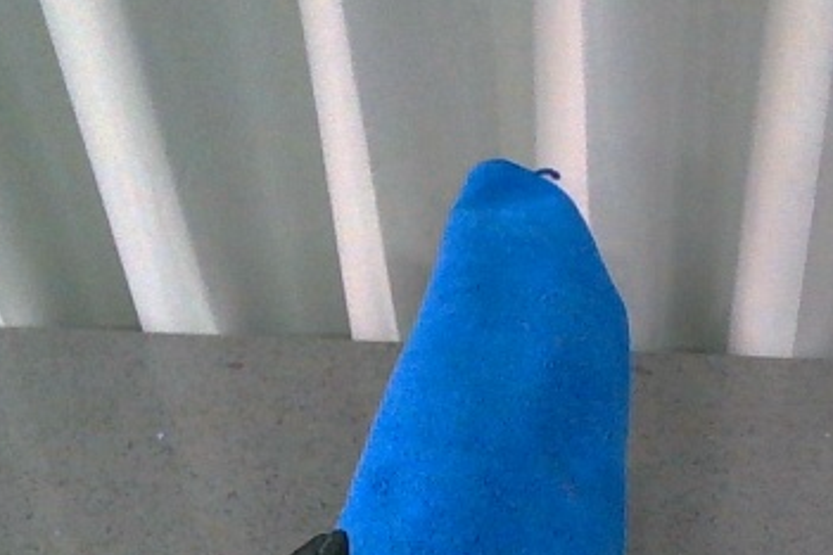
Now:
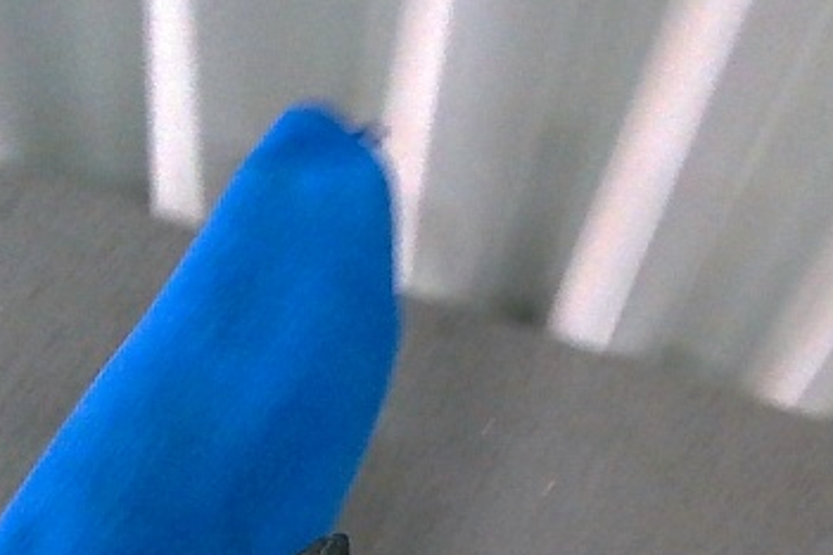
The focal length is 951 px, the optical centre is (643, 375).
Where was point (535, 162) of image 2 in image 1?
[684, 191]
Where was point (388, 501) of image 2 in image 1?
[642, 514]
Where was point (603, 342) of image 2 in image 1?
[789, 346]
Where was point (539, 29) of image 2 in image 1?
[663, 59]
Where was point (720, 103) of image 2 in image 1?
out of view
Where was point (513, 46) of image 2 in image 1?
[644, 80]
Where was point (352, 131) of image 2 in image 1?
[535, 170]
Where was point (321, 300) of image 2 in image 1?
[555, 289]
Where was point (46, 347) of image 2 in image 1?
[301, 457]
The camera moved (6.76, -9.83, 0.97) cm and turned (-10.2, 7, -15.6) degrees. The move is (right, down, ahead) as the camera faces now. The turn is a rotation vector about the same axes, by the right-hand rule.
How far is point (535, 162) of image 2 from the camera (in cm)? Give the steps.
In image 1: (684, 191)
Lens distortion: small
Without the rotation = (684, 191) rotated by (10.2, -7, 15.6) degrees = (642, 12)
Shift in y = 12 − 162 = -150 px
Pixels from centre = 12 − 375 = -363 px
Depth = (focal length × move down − pixels from centre × move ahead) / shift = (951 × (-9.83) − (-363) × 0.97) / (-150) = (-9348.33 − (-352.11)) / (-150) = -8996.22 / (-150) = 60.0 cm
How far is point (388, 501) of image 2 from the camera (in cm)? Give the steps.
In image 1: (642, 514)
Lens distortion: small
Without the rotation = (642, 514) rotated by (10.2, -7, 15.6) degrees = (512, 325)
Shift in y = 325 − 501 = -176 px
Pixels from centre = 325 − 375 = -50 px
Depth = (focal length × move down − pixels from centre × move ahead) / shift = (951 × (-9.83) − (-50) × 0.97) / (-176) = (-9348.33 − (-48.5)) / (-176) = -9299.83 / (-176) = 52.8 cm
